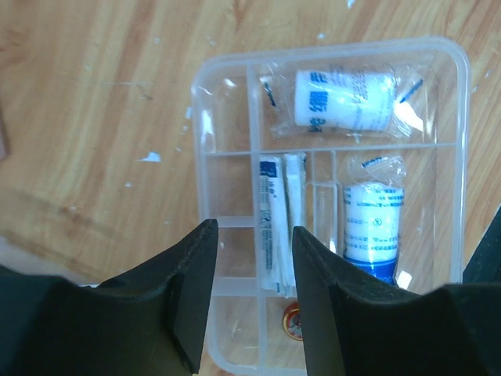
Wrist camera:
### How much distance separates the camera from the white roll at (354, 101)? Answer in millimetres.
The white roll at (354, 101) sits about 164 mm away.

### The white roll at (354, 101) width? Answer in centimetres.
Approximately 3.0 cm.

